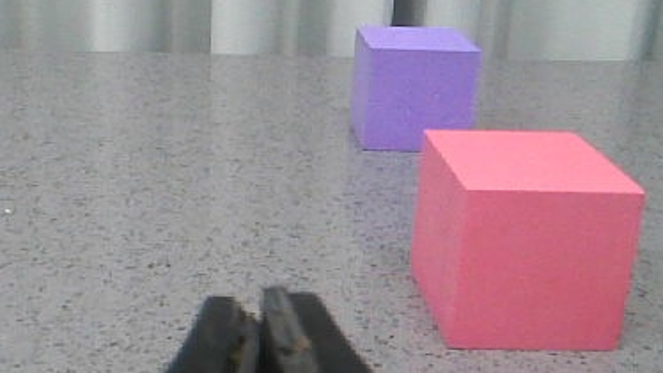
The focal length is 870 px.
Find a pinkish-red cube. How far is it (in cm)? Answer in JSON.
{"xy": [529, 219], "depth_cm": 28.8}
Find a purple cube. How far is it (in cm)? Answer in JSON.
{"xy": [415, 73], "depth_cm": 48.2}
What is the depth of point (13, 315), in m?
0.316
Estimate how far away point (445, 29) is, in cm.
53.0
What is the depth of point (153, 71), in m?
0.643
